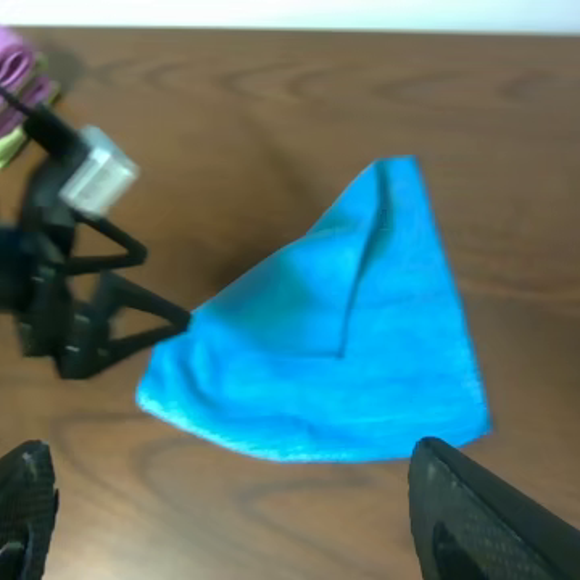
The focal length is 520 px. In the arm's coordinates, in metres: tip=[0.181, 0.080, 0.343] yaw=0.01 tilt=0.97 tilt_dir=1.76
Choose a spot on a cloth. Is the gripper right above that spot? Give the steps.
Cloth: pixel (316, 371)
Going straight down, the gripper lands at: (340, 558)
Error right in the image ≈ -0.007 m
Error up in the image ≈ 0.149 m
Image right, in the arm's axes = (cos(yaw), sin(yaw)) = (cos(0.01), sin(0.01)) = (1.000, 0.010)
Image up, in the arm's axes = (-sin(yaw), cos(yaw)) = (-0.010, 1.000)
Move = error right × image right + error up × image up = -0.007 × (1.000, 0.010) + 0.149 × (-0.010, 1.000) = (-0.008, 0.149) m
Target = tip + move = (0.181, 0.080) + (-0.008, 0.149) = (0.173, 0.229) m
Distance to move = √((-0.008)² + 0.149²) = 0.149 m
Lined up (within 0.02 m)? 0.149 ≥ 0.02, so no
